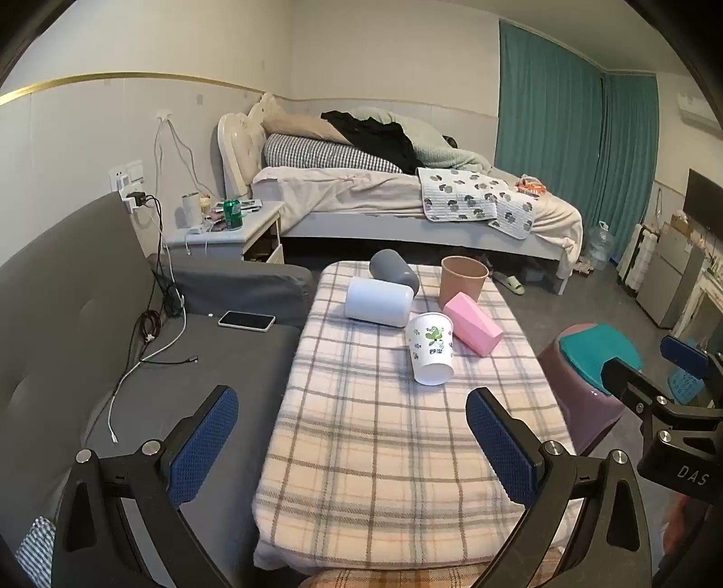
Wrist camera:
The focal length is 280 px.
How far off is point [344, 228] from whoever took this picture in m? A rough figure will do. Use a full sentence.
The photo places point [344, 228] at a depth of 1.4m.
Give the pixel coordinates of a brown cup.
[463, 281]
